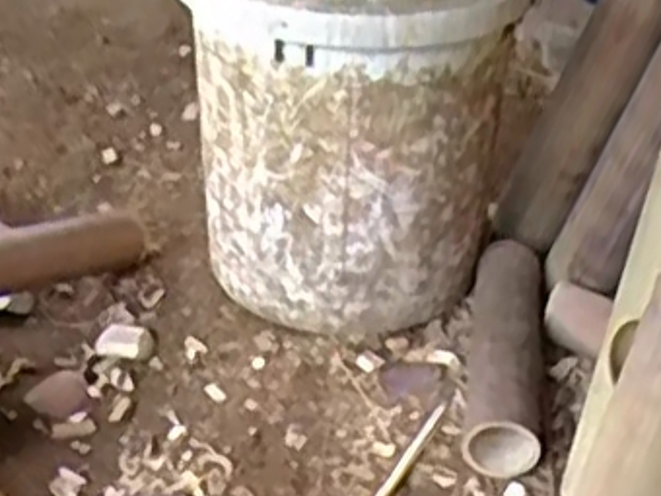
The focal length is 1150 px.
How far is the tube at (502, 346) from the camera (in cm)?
100.3
